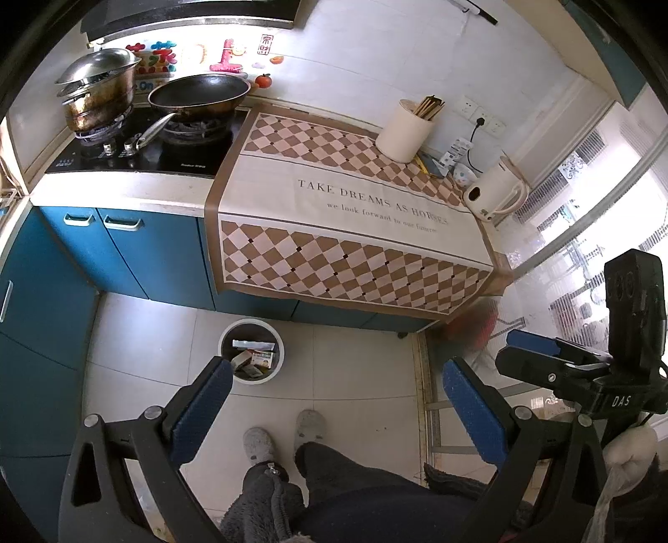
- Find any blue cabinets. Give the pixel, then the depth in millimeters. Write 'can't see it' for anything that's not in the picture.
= column 138, row 255, 649 mm
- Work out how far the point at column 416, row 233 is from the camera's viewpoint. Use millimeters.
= 667
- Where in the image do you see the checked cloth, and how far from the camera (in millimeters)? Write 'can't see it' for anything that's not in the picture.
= column 354, row 217, 613 mm
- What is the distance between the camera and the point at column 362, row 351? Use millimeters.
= 1329
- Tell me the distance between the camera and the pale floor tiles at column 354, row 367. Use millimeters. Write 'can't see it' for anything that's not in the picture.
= 1271
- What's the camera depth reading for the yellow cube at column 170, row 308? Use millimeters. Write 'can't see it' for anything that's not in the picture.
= can't see it
